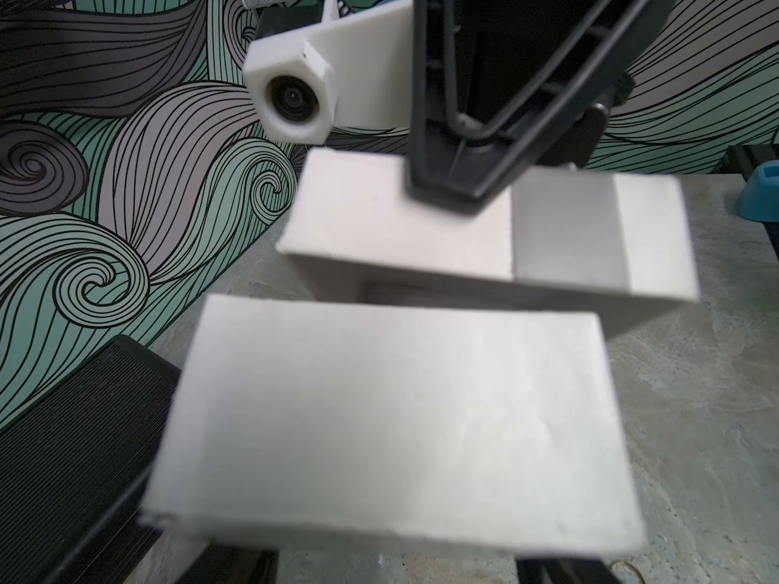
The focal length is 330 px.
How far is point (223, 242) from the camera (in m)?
0.599
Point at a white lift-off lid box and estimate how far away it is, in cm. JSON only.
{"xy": [576, 242], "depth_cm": 6.6}
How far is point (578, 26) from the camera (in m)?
0.071
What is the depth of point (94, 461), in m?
0.276
